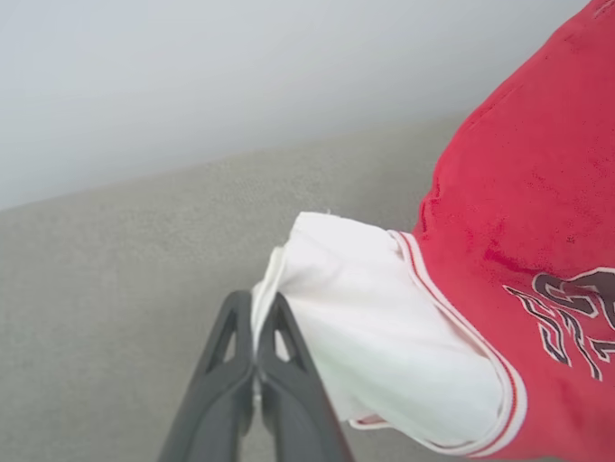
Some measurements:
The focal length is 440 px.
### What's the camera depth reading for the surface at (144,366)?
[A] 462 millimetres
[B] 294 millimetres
B

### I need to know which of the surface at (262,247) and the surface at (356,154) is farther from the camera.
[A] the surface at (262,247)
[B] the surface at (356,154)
B

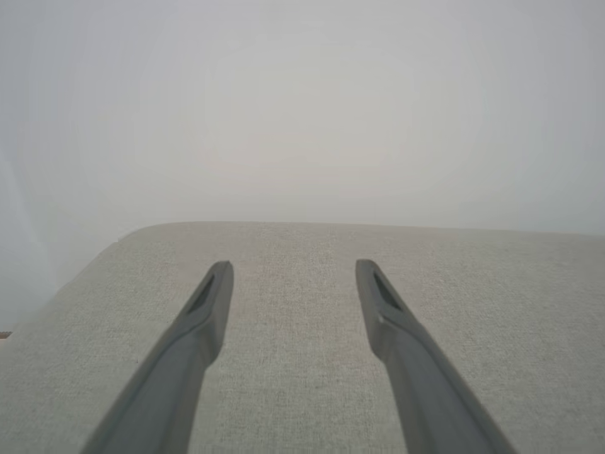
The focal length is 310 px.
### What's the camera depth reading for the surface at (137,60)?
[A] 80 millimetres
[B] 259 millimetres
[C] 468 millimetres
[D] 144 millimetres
C

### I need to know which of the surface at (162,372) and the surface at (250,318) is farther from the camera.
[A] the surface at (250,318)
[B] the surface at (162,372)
A

